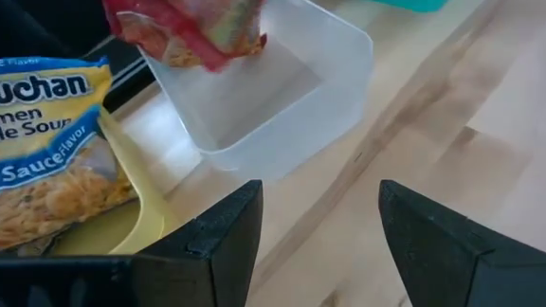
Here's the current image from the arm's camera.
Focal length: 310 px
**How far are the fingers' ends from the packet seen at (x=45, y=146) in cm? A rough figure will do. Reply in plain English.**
The packet seen at (x=45, y=146) is located 19cm from the end effector's fingertips.

